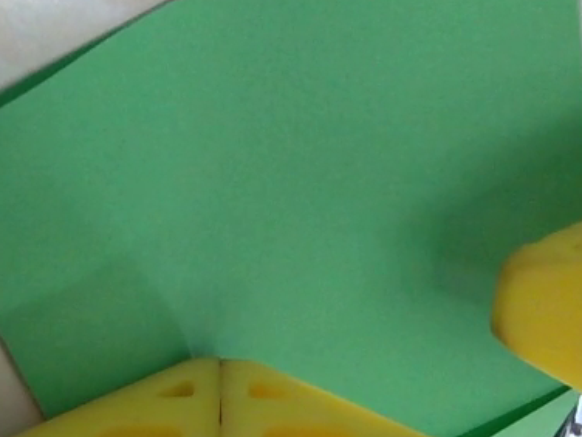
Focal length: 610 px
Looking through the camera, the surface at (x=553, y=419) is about 6 inches away.
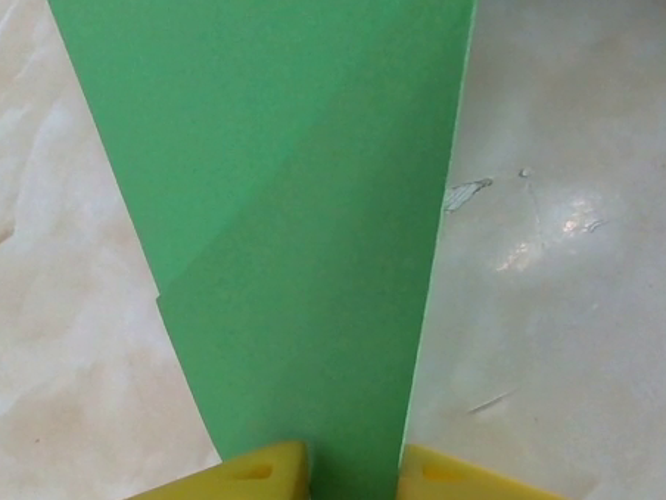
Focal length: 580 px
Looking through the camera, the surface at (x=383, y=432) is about 4 inches away.
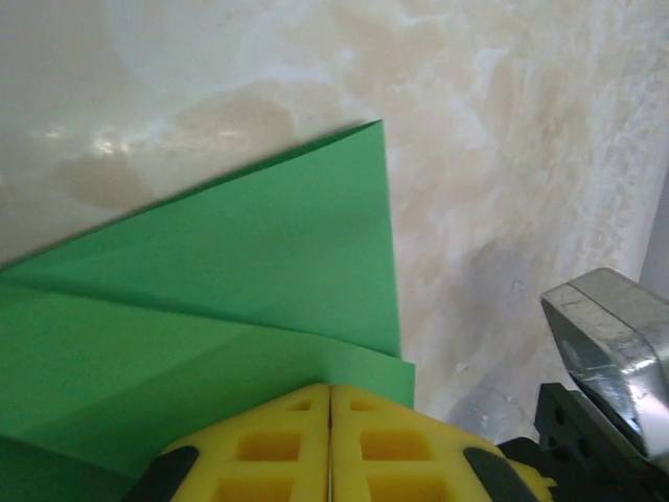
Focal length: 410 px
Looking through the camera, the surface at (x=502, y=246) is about 6 inches away.
